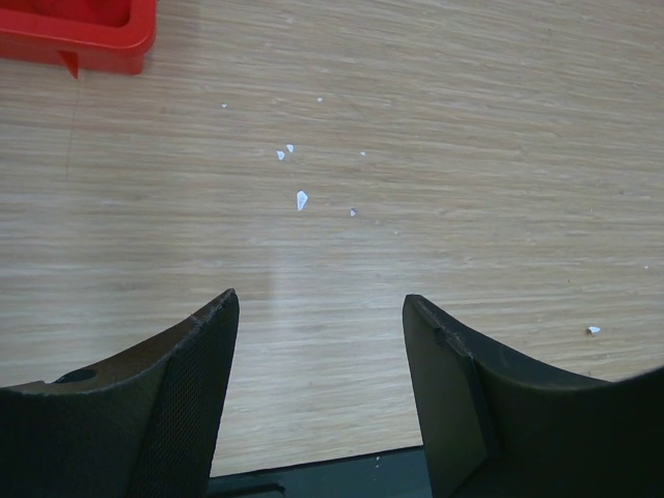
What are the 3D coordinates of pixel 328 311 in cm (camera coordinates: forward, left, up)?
(35.1, 0.4, -5.2)

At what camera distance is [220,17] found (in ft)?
1.082

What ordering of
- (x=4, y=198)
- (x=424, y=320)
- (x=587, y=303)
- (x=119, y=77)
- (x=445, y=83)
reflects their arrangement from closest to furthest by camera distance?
(x=424, y=320)
(x=4, y=198)
(x=119, y=77)
(x=445, y=83)
(x=587, y=303)

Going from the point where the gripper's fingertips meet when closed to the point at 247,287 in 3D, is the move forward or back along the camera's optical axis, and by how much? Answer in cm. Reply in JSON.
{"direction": "forward", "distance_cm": 18.2}

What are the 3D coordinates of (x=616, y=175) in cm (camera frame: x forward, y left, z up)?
(45.0, -31.7, 8.4)

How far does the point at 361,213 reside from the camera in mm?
361

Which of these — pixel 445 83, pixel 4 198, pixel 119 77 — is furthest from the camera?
pixel 445 83

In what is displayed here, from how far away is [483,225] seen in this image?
39.8 cm

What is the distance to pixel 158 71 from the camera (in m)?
0.315

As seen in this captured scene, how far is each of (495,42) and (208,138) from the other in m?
0.302

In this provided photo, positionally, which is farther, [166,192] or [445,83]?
[445,83]

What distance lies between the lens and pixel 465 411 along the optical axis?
8.6 cm

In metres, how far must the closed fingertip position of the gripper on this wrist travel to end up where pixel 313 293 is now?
0.199

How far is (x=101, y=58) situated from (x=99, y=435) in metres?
0.301

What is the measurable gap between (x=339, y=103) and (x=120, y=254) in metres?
0.219

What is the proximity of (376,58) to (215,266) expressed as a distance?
0.234 metres

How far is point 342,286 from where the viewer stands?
1.165ft

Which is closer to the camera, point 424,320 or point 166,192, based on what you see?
point 424,320

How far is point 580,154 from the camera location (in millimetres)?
436

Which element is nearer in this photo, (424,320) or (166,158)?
(424,320)

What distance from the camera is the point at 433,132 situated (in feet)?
1.260

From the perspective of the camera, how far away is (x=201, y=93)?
324mm

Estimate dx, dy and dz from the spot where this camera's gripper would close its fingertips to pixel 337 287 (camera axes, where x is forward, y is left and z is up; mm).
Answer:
(204, -7, -13)

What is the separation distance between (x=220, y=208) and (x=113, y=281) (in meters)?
0.097

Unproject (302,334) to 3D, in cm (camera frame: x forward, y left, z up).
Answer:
(34.4, 2.6, -7.0)

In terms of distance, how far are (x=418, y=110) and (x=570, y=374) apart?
342 mm

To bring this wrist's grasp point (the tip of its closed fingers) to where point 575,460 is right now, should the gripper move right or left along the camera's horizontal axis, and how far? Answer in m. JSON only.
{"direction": "right", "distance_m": 0.036}
